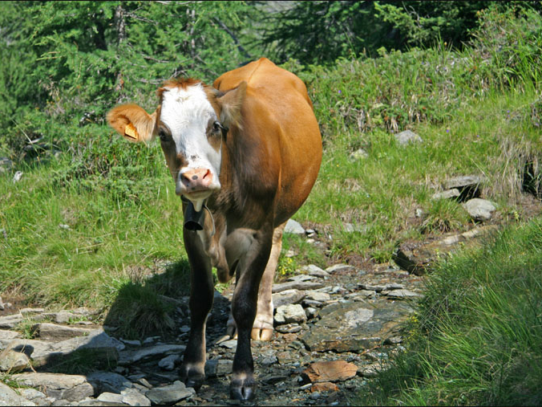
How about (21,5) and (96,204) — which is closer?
(96,204)

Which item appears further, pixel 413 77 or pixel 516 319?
pixel 413 77

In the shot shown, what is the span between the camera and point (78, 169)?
26.4 ft

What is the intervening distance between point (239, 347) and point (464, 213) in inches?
147

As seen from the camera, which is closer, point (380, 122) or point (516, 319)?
point (516, 319)

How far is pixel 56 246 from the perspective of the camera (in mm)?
6947

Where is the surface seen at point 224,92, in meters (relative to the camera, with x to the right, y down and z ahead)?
(-0.33, -0.78, 4.43)

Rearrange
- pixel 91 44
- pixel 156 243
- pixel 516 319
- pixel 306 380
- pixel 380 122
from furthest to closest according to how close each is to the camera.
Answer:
pixel 91 44 → pixel 380 122 → pixel 156 243 → pixel 306 380 → pixel 516 319

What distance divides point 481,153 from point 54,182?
211 inches

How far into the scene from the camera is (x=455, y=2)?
11816mm

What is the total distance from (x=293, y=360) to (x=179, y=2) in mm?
7494

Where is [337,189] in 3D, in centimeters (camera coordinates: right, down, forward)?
(84, -17, 792)

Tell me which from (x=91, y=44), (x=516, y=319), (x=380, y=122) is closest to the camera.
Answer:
(x=516, y=319)

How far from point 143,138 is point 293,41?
1125cm

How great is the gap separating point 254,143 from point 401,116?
202 inches

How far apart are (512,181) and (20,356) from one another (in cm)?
539

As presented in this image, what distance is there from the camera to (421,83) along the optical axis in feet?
31.1

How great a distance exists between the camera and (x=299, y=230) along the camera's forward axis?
7.47m

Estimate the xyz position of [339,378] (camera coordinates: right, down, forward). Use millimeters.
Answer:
(473, 1207, 4335)

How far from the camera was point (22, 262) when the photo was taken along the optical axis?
6958 millimetres

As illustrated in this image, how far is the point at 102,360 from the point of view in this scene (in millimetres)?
4985

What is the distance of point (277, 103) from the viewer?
5732 mm

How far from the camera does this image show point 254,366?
486cm
